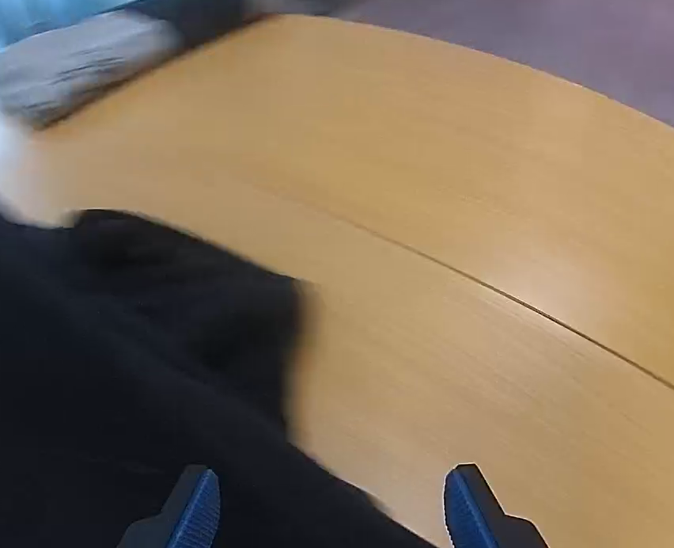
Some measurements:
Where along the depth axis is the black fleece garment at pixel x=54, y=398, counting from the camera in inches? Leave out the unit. 8.6
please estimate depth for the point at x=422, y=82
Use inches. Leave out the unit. 19.5
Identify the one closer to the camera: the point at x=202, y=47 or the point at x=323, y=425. point at x=323, y=425
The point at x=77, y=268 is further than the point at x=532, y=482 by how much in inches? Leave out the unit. 3.5
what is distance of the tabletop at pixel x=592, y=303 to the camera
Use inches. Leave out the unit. 11.2
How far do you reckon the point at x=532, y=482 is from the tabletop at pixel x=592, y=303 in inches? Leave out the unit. 5.2
